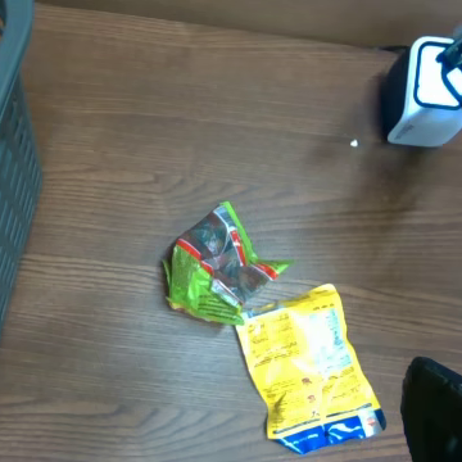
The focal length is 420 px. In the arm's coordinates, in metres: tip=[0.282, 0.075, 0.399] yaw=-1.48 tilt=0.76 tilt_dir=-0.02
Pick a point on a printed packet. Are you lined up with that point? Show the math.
Printed packet: at (311, 383)
Spot straight below the gripper: (139, 365)
Offset right in the image ≈ 0.197 m
Offset up in the image ≈ -0.018 m
Image right, in the arm's axes = (cos(yaw), sin(yaw)) = (cos(-1.48), sin(-1.48)) = (0.091, -0.996)
Image up, in the arm's axes = (-sin(yaw), cos(yaw)) = (0.996, 0.091)
Move = offset right × image right + offset up × image up = 0.197 × (0.091, -0.996) + (-0.018) × (0.996, 0.091) = (0.000, -0.198) m
Goal = tip + move = (0.282, 0.075) + (0.000, -0.198) = (0.282, -0.123) m
Distance to move = √(0.000² + (-0.198)²) = 0.198 m
Lined up (within 0.02 m)? 0.198 ≥ 0.02, so no
